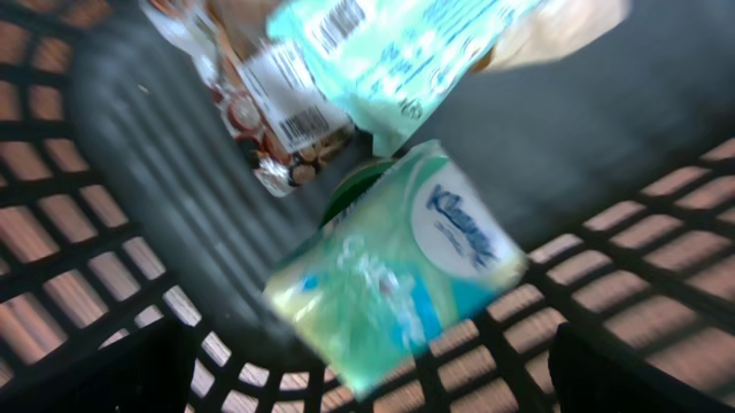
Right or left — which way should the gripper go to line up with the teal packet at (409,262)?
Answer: right
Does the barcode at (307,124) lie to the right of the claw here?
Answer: Nope
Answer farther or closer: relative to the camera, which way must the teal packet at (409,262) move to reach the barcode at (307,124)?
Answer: farther
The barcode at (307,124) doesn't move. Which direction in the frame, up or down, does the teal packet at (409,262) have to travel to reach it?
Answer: up
